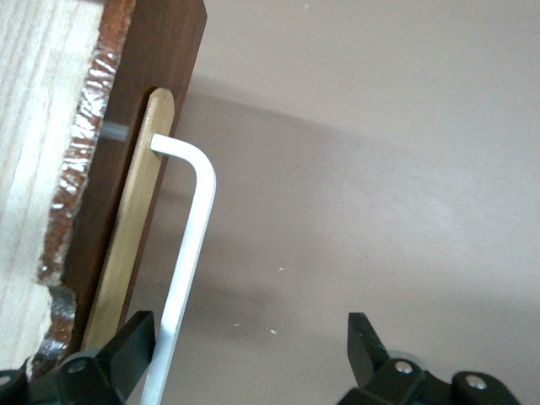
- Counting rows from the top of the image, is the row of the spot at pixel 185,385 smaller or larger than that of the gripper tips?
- Larger.
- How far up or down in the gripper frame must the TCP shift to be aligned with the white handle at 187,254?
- Up by 44 millimeters.
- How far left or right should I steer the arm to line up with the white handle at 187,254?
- Left by 26 millimeters.
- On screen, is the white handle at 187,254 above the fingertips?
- Yes.
